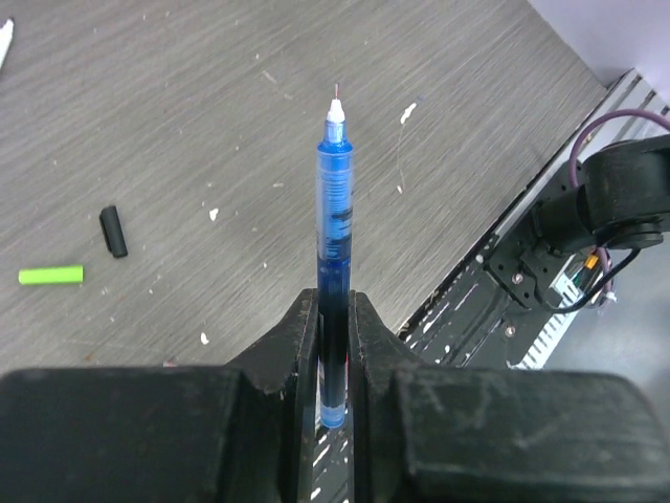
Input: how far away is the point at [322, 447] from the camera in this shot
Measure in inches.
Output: The point at [322, 447] appears at a camera distance of 13.3 inches.
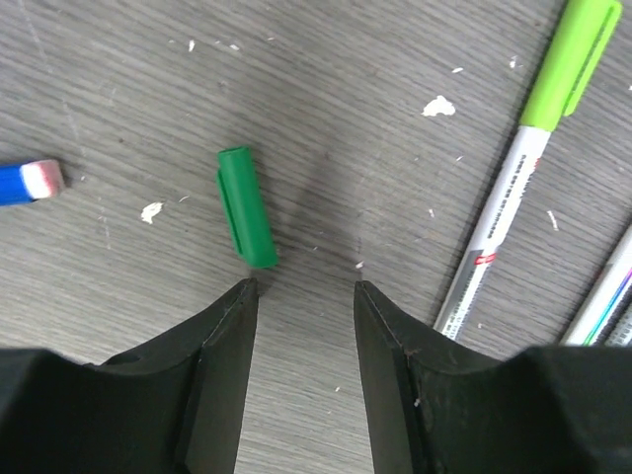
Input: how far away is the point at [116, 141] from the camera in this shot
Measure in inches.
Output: The point at [116, 141] appears at a camera distance of 5.1 inches.
